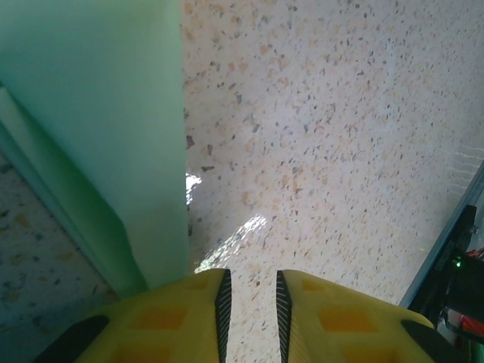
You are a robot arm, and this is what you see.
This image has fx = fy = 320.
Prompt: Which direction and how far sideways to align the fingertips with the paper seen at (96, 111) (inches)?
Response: About 1.3 inches left, I think.

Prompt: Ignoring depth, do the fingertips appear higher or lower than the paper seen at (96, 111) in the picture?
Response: In the picture, the fingertips appear lower than the paper seen at (96, 111).

